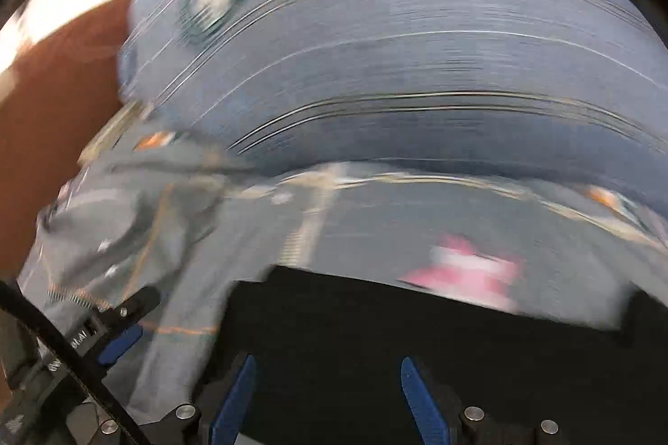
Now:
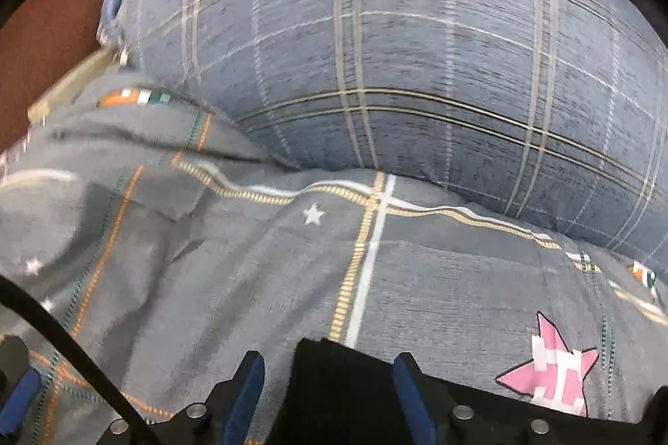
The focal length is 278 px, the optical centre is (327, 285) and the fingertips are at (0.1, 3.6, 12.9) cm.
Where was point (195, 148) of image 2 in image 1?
[208, 167]
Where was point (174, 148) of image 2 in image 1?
[193, 169]
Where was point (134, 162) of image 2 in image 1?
[166, 180]
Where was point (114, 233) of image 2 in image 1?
[158, 223]
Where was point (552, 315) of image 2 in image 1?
[472, 235]
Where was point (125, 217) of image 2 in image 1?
[164, 213]
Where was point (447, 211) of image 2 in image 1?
[380, 177]
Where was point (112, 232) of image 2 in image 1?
[156, 222]
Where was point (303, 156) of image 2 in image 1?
[279, 161]
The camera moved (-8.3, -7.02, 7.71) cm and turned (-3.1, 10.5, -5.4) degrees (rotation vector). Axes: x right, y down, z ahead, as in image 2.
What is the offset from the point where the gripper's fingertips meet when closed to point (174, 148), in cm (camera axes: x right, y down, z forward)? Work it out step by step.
Same point in image 1: (193, 169)
Lens distortion: noticeable, but triangulation still works here
Corrected for the turn = (193, 169) rotated by (3.1, -10.5, 5.4) degrees = (133, 120)
Parallax in x = 133 - 174 = -41 px
Pixels from centre = 133 - 327 = -194 px
Depth = (focal length * move right - pixels from centre * move ahead) / parallax = (278 * (-8.3) - (-194) * 7.71) / (-41) = (-2307.4 - (-1495.74)) / (-41) = -811.66 / (-41) = 19.8 cm
Right of the camera: about -13.7 cm
Down from the camera: about -12.1 cm
Offset = (right, down, depth) - fingertips = (-13.7, -12.1, 19.8) - (0.1, 3.6, 12.9) = (-13.8, -15.7, 6.9) cm
If I closed now, would that point be between the fingertips? no
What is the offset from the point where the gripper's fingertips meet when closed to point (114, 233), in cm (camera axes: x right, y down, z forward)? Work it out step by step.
Same point in image 1: (158, 223)
Lens distortion: too large to triangulate
Estimated depth: about 16.3 cm
Right of the camera: about -16.2 cm
Down from the camera: about -4.0 cm
Offset = (right, down, depth) - fingertips = (-16.2, -4.0, 16.3) - (0.1, 3.6, 12.9) = (-16.3, -7.6, 3.4) cm
If I closed now, would that point be between the fingertips? no
